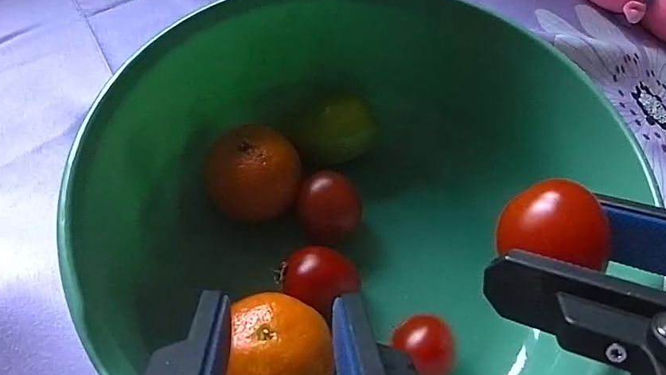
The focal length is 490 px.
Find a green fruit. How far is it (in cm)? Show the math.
Location: (336, 130)
Edge pixels: (319, 102), (348, 160)
Size in the image = √((348 − 319)² + (160 − 102)²) = 65 px
Actual size ≈ 3.0 cm
Distance = focal length × actual size ÷ size in the image = 490 × 3.0 ÷ 65 = 22.6 cm
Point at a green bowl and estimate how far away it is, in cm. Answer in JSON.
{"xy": [478, 108], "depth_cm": 21.3}
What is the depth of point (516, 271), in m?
0.101
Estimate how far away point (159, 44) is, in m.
0.172
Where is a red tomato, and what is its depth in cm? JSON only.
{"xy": [558, 220], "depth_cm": 10.4}
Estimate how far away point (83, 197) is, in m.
0.140
